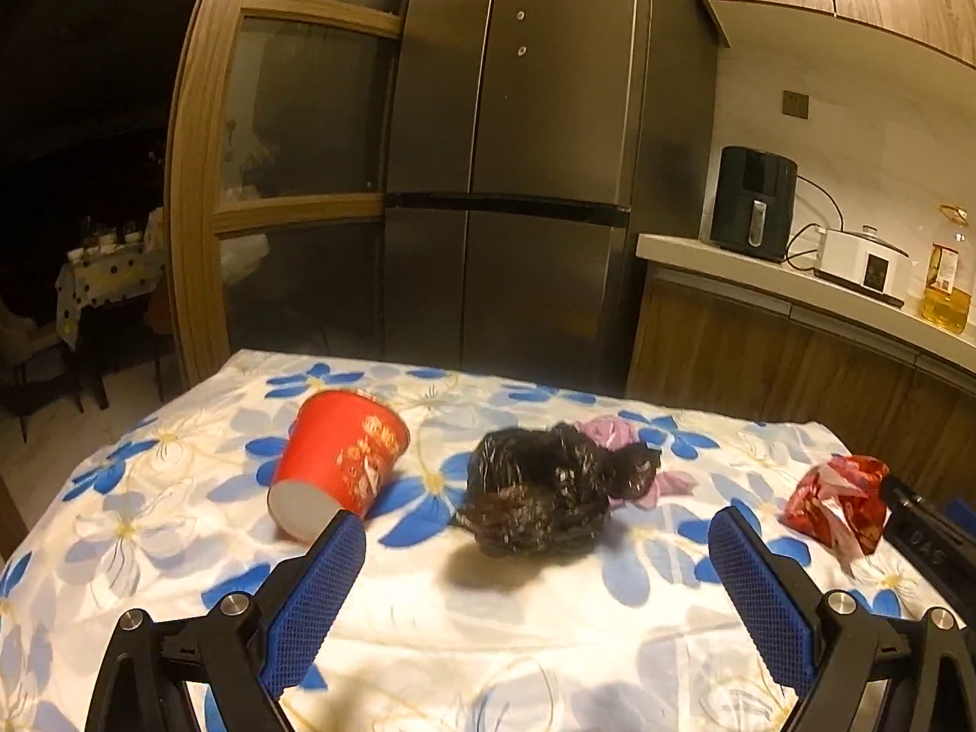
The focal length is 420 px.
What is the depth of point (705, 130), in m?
1.008
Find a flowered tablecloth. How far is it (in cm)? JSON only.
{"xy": [471, 637], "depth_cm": 17.4}
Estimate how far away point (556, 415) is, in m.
0.382
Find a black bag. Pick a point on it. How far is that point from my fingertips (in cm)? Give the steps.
Where the fingertips would meet: at (535, 510), depth ≈ 13.1 cm
Black bag: at (539, 494), depth ≈ 22.0 cm
Forward = object depth - fingertip depth = 22.0 - 13.1 = 8.9 cm
Right of the fingertips ≈ 0.2 cm
Down from the fingertips ≈ 1.5 cm
Straight-line distance = sqrt(forward^2 + right^2 + down^2) = sqrt(8.9^2 + 0.2^2 + 1.5^2) = 9.0 cm
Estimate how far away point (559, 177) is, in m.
0.745
